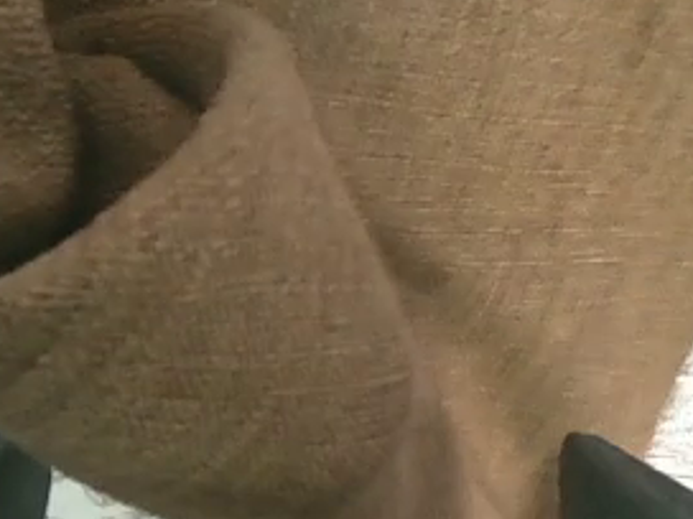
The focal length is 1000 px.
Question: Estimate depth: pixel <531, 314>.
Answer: Roughly 175 mm.

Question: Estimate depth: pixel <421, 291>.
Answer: Roughly 160 mm.

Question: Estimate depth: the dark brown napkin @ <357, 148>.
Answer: Roughly 141 mm.

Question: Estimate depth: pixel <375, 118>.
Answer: Roughly 139 mm.

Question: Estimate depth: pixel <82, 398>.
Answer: Roughly 95 mm.

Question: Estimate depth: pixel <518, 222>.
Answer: Roughly 161 mm.

